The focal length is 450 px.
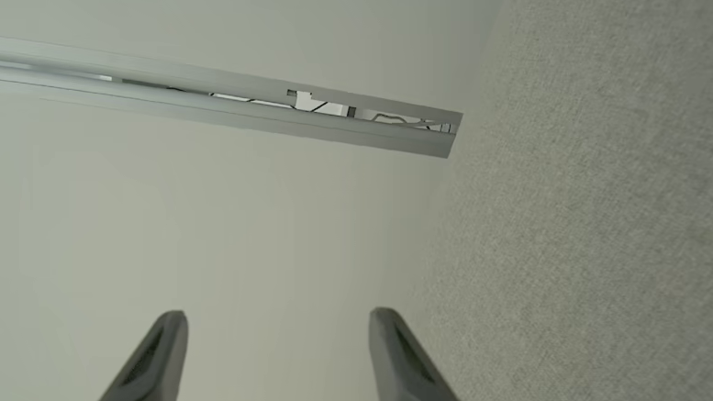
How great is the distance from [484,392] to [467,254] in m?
0.094

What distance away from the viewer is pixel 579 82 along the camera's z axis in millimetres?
246

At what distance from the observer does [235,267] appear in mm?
746

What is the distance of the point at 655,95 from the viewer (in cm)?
19.4

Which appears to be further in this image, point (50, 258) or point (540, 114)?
point (50, 258)

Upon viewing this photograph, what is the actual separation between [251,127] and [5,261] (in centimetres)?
49.0

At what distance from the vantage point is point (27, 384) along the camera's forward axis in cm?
77.9

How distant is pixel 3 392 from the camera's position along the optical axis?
0.779 m

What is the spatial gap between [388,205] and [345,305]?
19.8 centimetres

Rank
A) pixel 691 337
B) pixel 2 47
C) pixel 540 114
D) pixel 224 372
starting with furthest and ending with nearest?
pixel 224 372, pixel 2 47, pixel 540 114, pixel 691 337

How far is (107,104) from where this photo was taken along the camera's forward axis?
62.1 centimetres

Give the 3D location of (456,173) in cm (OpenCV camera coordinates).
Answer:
(7.9, -2.0, 39.4)

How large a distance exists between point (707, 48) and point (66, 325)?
0.903 meters

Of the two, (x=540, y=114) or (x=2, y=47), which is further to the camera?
(x=2, y=47)

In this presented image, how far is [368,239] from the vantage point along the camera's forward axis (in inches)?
29.73

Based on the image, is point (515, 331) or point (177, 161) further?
point (177, 161)

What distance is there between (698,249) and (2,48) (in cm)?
74.9

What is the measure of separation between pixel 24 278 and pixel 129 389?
82.5cm

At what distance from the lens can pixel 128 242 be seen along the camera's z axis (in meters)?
0.703

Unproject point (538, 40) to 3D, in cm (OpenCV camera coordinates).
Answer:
(10.4, -9.2, 30.0)

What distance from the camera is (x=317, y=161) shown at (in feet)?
2.281

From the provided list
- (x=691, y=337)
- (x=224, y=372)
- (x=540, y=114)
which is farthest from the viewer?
(x=224, y=372)

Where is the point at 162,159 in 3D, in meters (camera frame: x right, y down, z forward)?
(-0.291, -0.064, 0.661)
